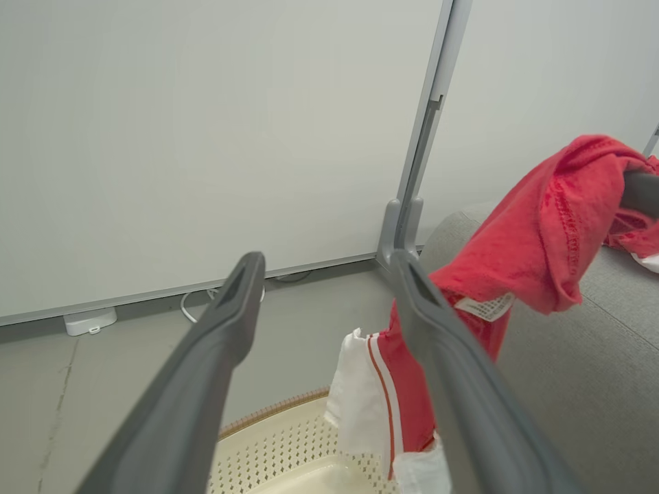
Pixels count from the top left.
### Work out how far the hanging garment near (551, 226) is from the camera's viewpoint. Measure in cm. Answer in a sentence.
Looking through the camera, the hanging garment near (551, 226) is about 15.0 cm away.

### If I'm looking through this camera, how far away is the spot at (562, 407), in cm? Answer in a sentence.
Seen from the camera, the spot at (562, 407) lies at a depth of 41.7 cm.

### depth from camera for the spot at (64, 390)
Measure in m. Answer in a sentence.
The spot at (64, 390) has a depth from the camera of 0.586 m.

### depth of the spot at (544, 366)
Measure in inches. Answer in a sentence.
Seen from the camera, the spot at (544, 366) lies at a depth of 17.3 in.

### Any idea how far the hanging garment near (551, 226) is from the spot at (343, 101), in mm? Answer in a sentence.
The actual distance between the hanging garment near (551, 226) and the spot at (343, 101) is close to 598 mm.

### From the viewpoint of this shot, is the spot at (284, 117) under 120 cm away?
yes

